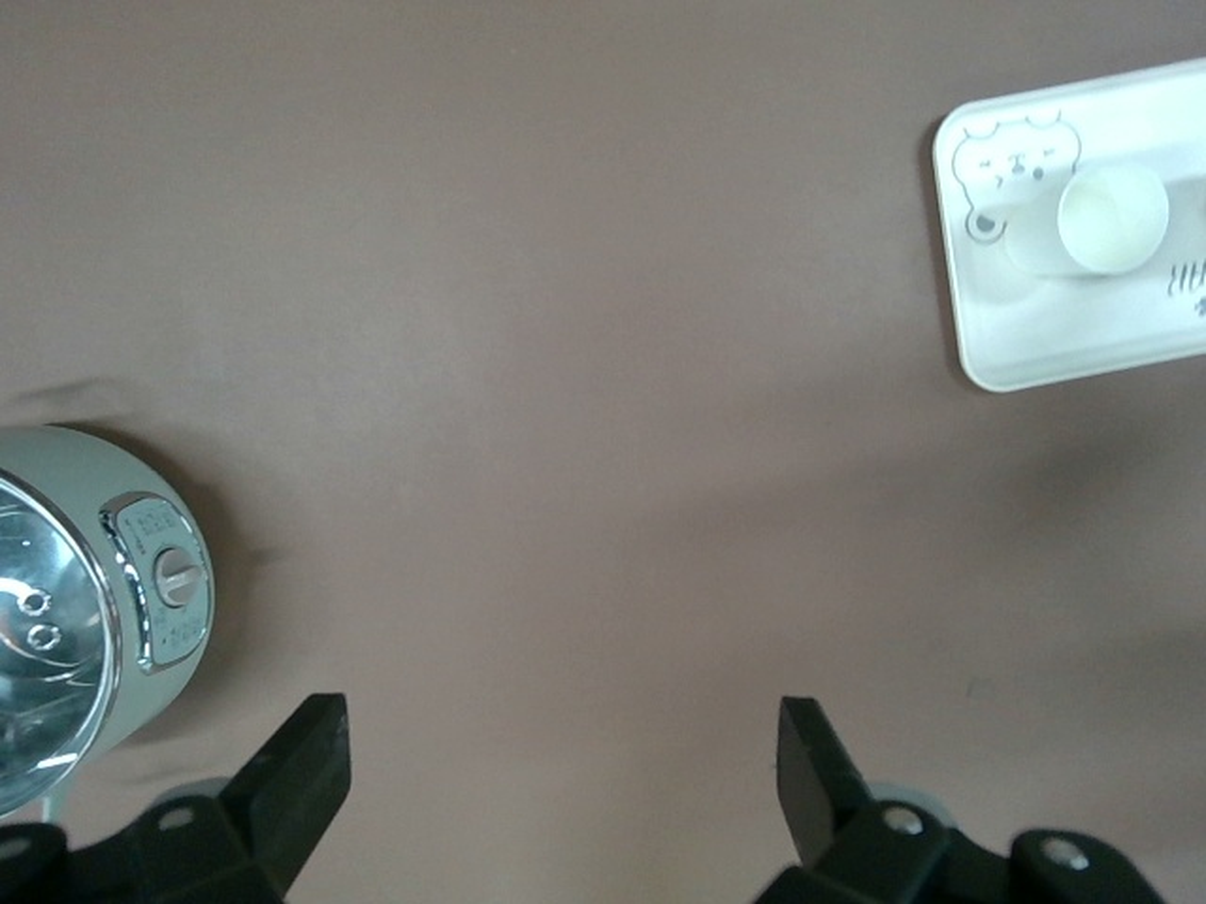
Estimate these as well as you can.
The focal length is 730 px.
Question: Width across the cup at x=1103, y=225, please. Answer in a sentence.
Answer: The cup at x=1103, y=225 measures 6.8 centimetres across.

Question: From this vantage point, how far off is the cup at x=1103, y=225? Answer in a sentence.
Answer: The depth of the cup at x=1103, y=225 is 49.6 centimetres.

